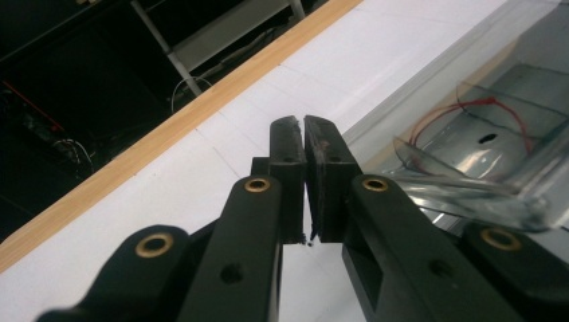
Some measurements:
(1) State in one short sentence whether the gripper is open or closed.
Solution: The gripper is closed or very nearly closed, with only a thin gap between its fingers.
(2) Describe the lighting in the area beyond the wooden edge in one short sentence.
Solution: The area beyond the wooden edge is very dark.
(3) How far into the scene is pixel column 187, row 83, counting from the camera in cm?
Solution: 157.0
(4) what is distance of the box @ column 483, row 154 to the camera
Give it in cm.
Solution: 17.5
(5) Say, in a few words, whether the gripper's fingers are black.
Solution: Yes, they are black.
